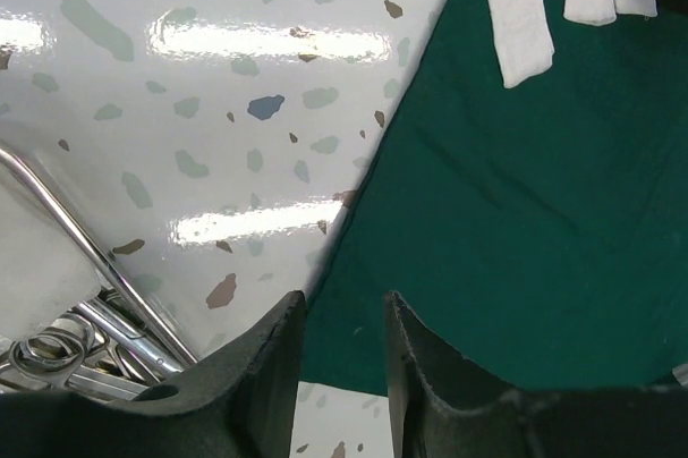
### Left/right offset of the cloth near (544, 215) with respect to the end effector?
The horizontal offset in the image from the tool tip to the cloth near (544, 215) is 14.9 centimeters right.

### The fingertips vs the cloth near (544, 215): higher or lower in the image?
The fingertips are lower in the image.

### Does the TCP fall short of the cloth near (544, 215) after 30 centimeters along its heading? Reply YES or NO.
NO

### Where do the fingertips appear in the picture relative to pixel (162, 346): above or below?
In the picture, the fingertips are above pixel (162, 346).

